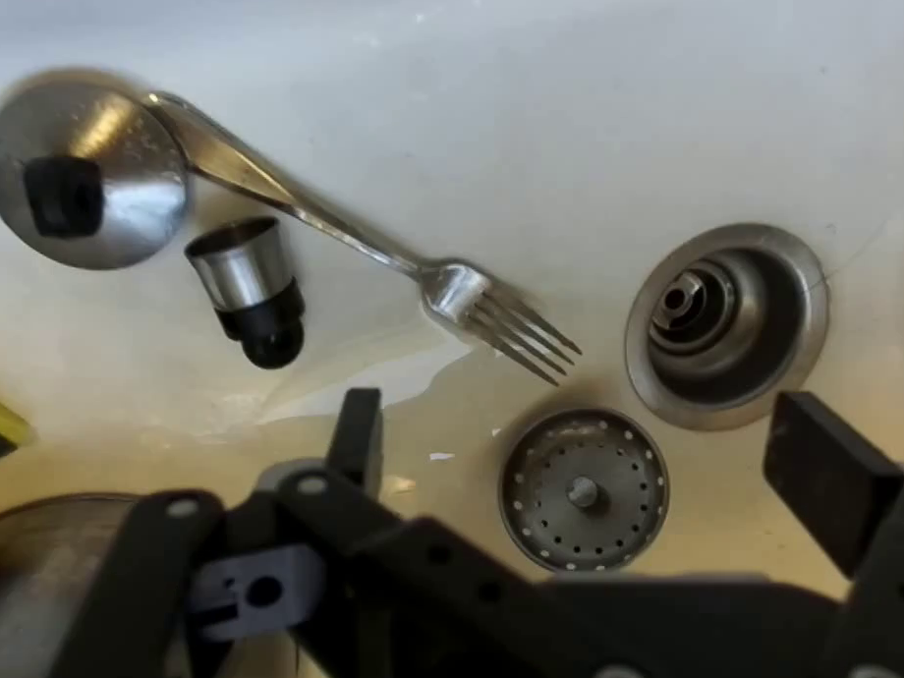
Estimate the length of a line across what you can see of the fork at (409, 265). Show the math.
Physical span ≈ 20.7 cm
Edge pixels: (171, 130), (573, 359)
Span in pixels = √((573 − 171)² + (359 − 130)²) = 463 px
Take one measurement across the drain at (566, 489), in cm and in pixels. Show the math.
Physical span ≈ 7.9 cm
Edge pixels: (500, 489), (667, 489)
Span in pixels = 667 − 500 = 167 px
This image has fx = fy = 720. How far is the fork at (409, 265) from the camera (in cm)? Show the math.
Distance = focal length × physical span / span in pixels = 720 × 20.7 / 463 = 32.2 cm
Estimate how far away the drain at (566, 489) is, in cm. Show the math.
Distance = focal length × physical span / span in pixels = 720 × 7.9 / 167 = 34.1 cm
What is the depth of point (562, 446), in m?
0.348
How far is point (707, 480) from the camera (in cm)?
39.6
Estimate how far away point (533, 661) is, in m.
0.071
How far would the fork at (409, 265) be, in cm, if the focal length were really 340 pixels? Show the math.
Distance = focal length × physical span / span in pixels = 340 × 20.7 / 463 = 15.2 cm
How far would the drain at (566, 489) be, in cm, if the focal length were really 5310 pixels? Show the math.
Distance = focal length × physical span / span in pixels = 5310 × 7.9 / 167 = 251.2 cm
